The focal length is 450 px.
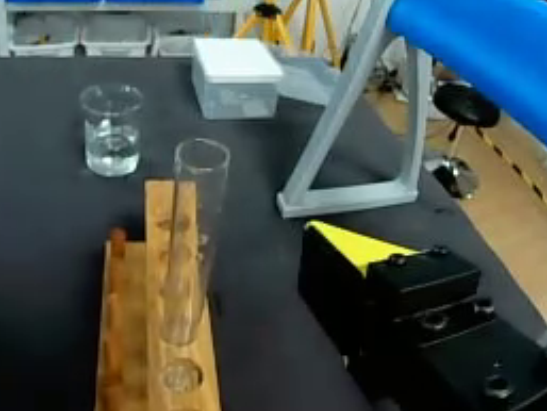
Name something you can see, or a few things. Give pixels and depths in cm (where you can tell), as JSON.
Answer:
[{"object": "rack", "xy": [158, 395], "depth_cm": 21.0}, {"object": "white box", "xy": [237, 81], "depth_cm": 55.7}, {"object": "beaker", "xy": [111, 133]}, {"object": "clear test tube", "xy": [199, 222]}]

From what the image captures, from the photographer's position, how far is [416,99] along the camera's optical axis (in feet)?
1.383

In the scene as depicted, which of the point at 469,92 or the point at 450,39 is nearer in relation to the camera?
the point at 450,39

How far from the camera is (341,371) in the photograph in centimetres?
33.3

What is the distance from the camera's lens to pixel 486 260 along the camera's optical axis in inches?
17.55

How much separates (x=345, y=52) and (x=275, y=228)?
2.480 meters

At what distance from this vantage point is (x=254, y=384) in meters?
0.314

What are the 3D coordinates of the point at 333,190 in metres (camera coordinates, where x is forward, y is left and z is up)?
(0.481, -0.064, 0.014)

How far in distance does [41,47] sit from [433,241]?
1.829 m

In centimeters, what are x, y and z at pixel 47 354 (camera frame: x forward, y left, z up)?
(29.1, 15.3, -12.0)

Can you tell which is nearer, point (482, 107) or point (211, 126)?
point (211, 126)

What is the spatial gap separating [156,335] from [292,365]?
133mm

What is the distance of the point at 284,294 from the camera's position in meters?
0.384

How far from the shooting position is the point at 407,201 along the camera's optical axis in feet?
1.661

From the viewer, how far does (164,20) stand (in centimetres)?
206.6

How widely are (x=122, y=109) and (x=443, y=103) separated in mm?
1575

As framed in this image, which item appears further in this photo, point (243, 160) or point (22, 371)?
point (243, 160)

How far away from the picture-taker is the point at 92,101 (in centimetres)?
43.0
